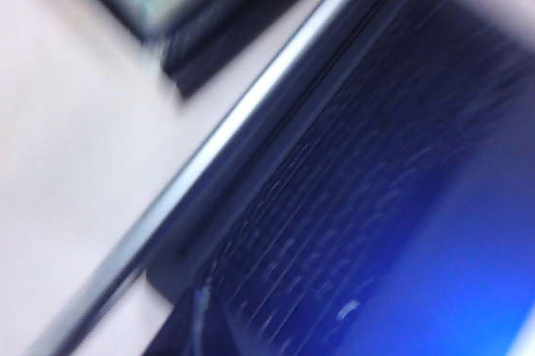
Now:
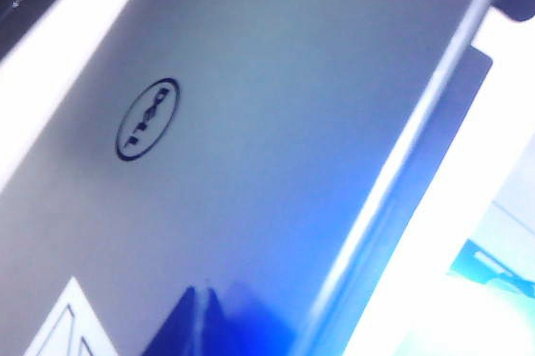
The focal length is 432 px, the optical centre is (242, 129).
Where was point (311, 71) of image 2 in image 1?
out of view
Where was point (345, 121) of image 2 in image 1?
out of view
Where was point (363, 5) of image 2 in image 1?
out of view
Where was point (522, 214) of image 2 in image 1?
out of view
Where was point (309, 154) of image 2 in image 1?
out of view
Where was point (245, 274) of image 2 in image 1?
out of view
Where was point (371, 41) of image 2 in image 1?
out of view
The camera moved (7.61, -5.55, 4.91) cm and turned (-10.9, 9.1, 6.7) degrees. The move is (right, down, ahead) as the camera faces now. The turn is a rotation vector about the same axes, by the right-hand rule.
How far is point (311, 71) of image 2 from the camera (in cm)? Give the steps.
Match in image 1: out of view, so can't triangulate
Depth ~ 12.0 cm
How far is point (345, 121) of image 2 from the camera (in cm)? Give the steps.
Match in image 1: out of view, so can't triangulate
Depth ~ 10.4 cm
